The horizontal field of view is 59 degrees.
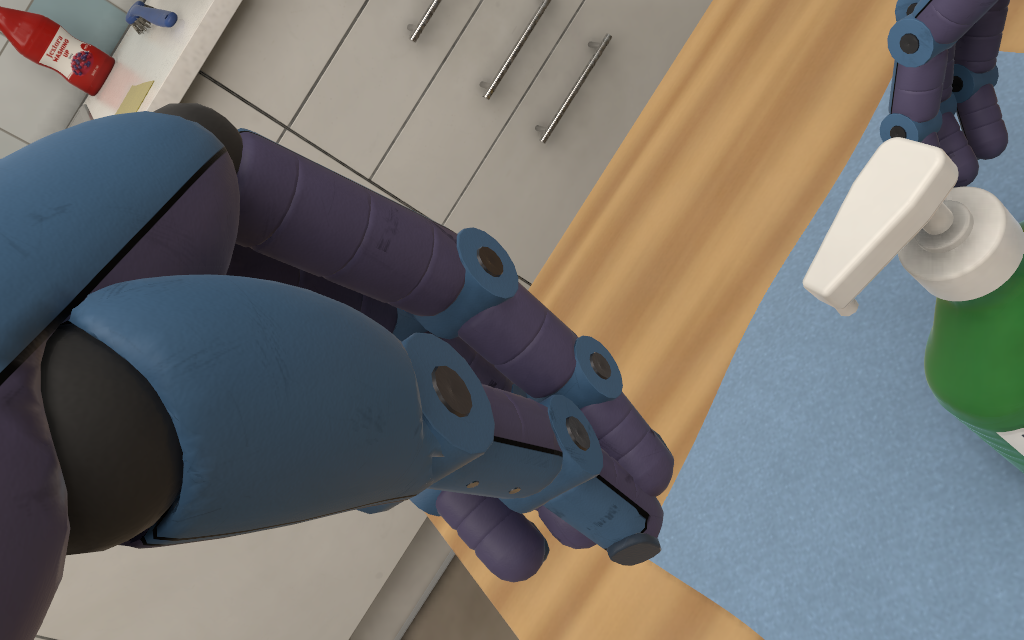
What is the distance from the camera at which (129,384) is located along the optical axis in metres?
0.084

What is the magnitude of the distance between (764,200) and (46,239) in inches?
18.29

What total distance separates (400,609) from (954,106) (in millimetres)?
1619

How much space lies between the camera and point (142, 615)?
1.434 metres

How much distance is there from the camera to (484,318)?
0.166 meters

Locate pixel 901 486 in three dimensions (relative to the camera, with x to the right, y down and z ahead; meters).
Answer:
(0.163, 0.070, 0.377)

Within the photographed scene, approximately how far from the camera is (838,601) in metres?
0.374

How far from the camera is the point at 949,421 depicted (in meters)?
0.374

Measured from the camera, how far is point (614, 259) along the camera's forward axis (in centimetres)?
58.4

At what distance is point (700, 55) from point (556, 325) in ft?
1.610

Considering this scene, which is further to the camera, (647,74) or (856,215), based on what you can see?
(647,74)

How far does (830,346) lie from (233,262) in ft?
1.134

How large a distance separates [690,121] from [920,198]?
368 millimetres

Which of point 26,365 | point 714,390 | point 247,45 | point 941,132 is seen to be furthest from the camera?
point 247,45

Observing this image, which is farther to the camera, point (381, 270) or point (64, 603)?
point (64, 603)

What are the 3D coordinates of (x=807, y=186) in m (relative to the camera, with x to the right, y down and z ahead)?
(0.161, -0.073, 0.490)

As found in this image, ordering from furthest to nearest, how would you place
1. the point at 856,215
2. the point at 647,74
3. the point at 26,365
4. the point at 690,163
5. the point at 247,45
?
the point at 647,74 → the point at 247,45 → the point at 690,163 → the point at 856,215 → the point at 26,365

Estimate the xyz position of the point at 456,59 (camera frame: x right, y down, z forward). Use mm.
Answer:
(-85, -397, 1368)

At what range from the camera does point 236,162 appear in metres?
0.132

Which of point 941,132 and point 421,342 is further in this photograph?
point 941,132

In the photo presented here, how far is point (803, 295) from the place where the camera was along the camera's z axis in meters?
0.457

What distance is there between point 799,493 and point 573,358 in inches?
10.78

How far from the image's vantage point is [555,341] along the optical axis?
0.172 m
